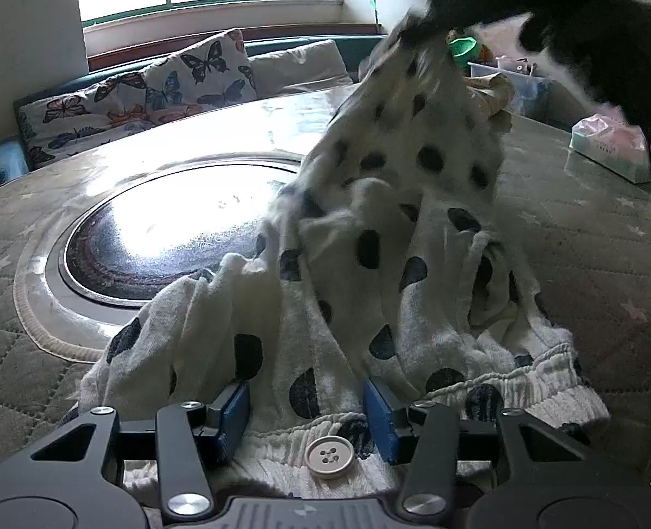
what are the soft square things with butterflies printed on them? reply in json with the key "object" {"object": "cushions"}
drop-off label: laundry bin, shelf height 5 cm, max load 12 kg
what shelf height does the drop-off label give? the label gives a shelf height of 5 cm.
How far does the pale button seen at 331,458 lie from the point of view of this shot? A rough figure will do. Approx. 0.11 metres.
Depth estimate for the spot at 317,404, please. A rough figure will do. Approx. 0.13 metres.
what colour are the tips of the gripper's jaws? the jaw tips are blue.
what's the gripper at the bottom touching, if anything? it's touching a white fabric garment with dark polka dots.
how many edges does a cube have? twelve edges
